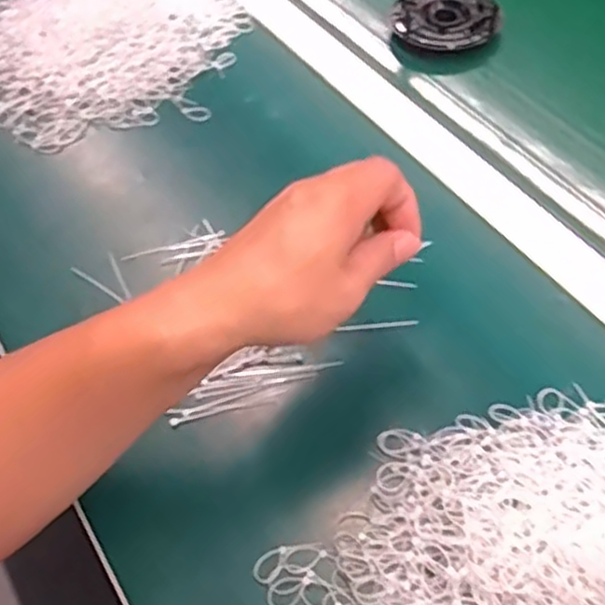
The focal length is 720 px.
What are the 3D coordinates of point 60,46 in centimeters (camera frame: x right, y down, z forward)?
(-22.9, -24.2, 69.2)

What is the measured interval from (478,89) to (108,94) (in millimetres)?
332

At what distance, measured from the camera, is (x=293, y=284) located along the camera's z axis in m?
0.342

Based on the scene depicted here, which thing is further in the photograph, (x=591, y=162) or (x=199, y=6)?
(x=199, y=6)

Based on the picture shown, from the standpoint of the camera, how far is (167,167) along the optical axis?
0.602 metres

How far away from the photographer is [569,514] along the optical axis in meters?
0.377

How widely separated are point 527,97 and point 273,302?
409 millimetres

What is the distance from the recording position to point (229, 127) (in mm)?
619

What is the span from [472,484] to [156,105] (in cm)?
43.5

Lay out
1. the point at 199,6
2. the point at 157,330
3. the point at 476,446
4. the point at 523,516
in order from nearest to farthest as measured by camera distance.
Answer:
the point at 157,330, the point at 523,516, the point at 476,446, the point at 199,6

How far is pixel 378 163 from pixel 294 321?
9.7 cm

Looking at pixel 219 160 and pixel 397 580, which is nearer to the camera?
pixel 397 580

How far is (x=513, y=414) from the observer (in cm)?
43.5

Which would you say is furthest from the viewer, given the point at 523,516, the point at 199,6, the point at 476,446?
the point at 199,6

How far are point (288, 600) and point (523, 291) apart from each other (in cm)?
26.0

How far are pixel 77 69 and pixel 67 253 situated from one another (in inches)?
8.61

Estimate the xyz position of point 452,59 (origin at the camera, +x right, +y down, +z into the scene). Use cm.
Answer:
(14.0, -22.6, 67.5)

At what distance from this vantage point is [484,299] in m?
0.499

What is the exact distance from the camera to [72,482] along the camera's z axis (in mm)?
387

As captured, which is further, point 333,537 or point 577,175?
point 577,175

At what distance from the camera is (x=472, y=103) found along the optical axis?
0.629m

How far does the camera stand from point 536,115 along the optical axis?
62.0cm

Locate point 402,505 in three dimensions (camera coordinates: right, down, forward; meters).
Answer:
(0.057, 0.117, 0.410)
